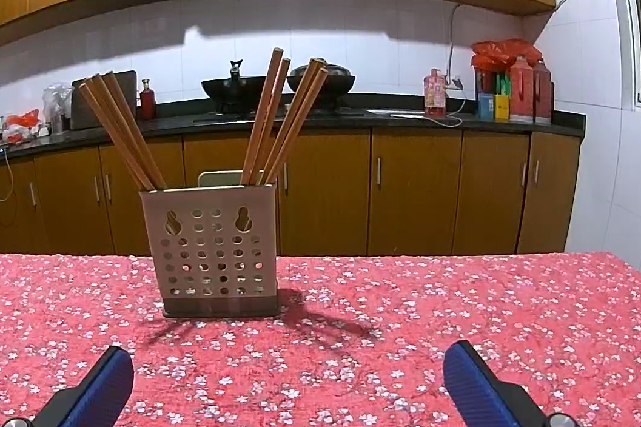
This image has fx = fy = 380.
[INFO] the perforated beige utensil holder width: 13 centimeters
[INFO] the long wooden stick seen at column 119, row 139 observed depth: 30 centimeters
